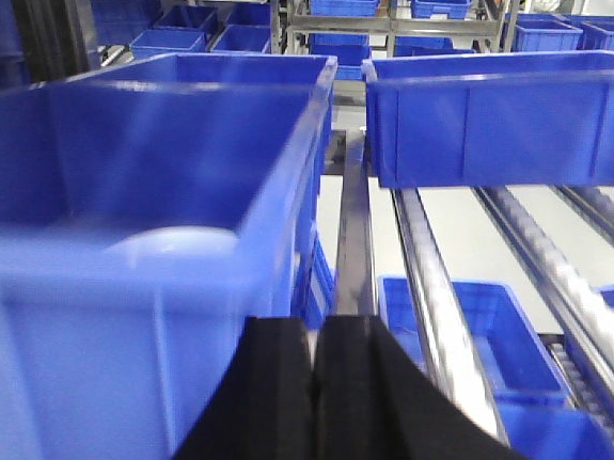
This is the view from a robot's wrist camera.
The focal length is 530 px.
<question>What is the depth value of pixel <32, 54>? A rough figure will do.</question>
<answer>0.84 meters.</answer>
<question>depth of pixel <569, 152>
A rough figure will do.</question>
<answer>0.76 meters.</answer>
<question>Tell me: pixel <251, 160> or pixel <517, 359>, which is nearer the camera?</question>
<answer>Pixel <251, 160>.</answer>
